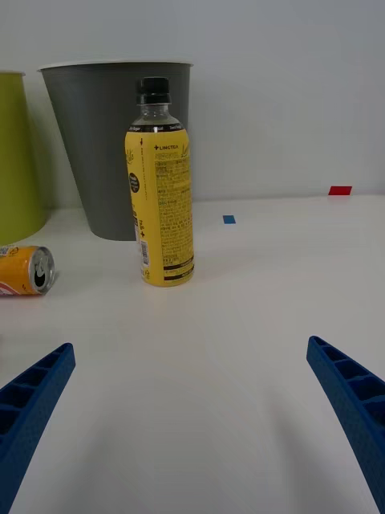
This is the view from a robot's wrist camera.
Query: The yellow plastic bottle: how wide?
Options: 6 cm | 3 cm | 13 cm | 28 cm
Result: 6 cm
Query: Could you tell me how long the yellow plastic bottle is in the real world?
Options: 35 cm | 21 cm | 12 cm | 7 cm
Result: 21 cm
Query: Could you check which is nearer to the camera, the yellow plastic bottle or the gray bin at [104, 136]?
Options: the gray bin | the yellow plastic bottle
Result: the yellow plastic bottle
